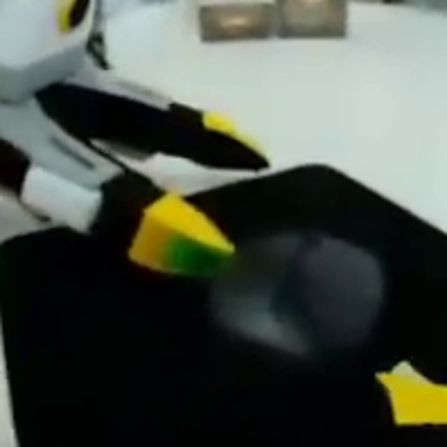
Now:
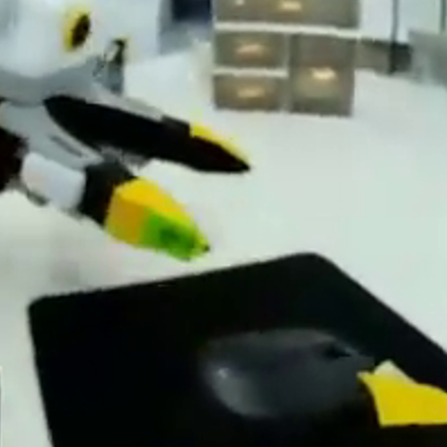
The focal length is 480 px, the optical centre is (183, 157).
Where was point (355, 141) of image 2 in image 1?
[351, 62]
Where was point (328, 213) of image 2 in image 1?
[330, 128]
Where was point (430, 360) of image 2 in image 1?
out of view
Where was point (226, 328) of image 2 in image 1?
hidden
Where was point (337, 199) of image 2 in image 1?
[338, 114]
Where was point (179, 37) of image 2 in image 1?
out of view
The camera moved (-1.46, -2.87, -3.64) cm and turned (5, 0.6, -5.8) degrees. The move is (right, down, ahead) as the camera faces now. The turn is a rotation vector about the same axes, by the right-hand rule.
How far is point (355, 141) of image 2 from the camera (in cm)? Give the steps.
Same point in image 1: (351, 62)
Lens distortion: too large to triangulate
Depth by eye ≈ 62.9 cm
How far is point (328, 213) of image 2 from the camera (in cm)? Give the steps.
Same point in image 1: (330, 128)
Lens distortion: too large to triangulate
Depth by eye ≈ 40.5 cm
